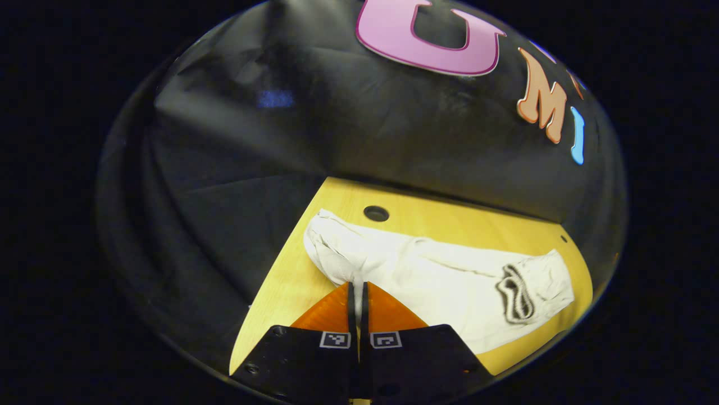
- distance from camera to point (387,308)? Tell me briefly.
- It's roughly 9.2 cm from the lens.
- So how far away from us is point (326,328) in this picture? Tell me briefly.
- I'd estimate 7.0 cm.
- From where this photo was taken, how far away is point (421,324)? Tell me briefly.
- 7.0 cm from the camera.
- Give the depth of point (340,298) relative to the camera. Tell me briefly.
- Close to 10.5 cm.
